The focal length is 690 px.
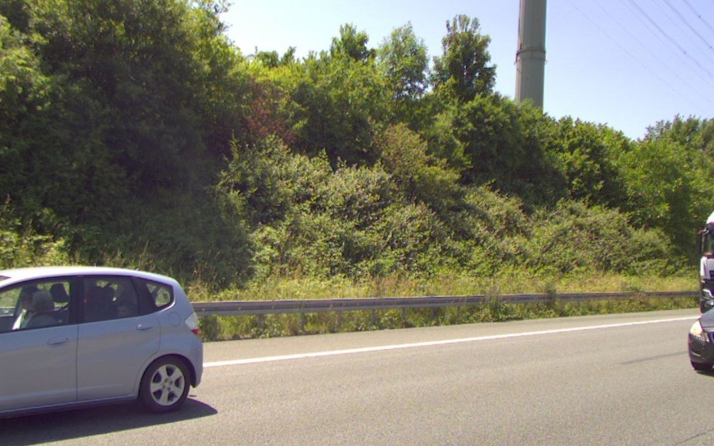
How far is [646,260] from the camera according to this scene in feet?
126

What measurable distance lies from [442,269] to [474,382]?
15511 mm

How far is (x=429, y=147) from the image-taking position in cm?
3512

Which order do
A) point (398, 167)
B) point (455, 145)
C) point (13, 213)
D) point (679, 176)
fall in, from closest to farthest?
point (13, 213) < point (398, 167) < point (455, 145) < point (679, 176)

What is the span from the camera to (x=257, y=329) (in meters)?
15.6

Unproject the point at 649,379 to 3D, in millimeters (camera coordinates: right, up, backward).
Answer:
(4013, -2113, -9993)

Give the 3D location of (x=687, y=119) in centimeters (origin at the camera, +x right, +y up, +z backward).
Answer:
(3314, 989, -7534)

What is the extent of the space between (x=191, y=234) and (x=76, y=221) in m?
3.70

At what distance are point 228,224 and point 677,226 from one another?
36873 mm

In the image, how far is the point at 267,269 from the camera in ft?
66.3

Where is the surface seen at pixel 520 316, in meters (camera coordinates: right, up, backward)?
(5.19, -2.94, -22.84)

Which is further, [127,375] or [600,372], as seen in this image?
[600,372]

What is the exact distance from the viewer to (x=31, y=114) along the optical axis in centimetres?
1806

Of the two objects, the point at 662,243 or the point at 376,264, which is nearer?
the point at 376,264

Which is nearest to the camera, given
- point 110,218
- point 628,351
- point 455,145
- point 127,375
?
point 127,375

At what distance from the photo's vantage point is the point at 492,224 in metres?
33.9

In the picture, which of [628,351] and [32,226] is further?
[32,226]

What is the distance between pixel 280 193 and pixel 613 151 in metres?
33.7

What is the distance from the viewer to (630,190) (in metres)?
49.7

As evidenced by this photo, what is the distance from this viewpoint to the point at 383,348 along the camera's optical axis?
43.5 feet

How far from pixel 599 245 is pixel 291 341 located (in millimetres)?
28504

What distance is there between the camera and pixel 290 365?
1062 cm

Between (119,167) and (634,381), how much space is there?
49.9ft
